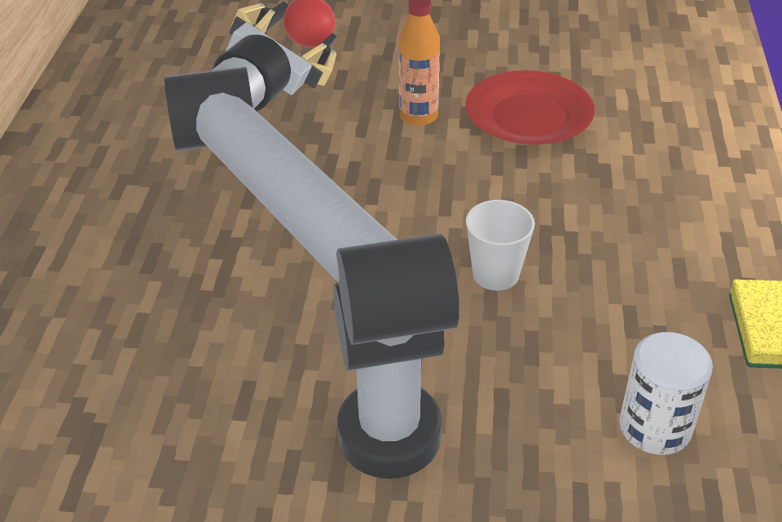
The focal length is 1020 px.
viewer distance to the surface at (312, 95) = 4.9 ft
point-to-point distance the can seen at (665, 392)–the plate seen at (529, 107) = 2.0 ft
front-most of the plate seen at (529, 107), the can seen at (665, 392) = the can
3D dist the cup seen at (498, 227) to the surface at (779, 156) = 1.5 ft
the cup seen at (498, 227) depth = 4.0 ft
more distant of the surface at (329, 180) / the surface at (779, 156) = the surface at (779, 156)
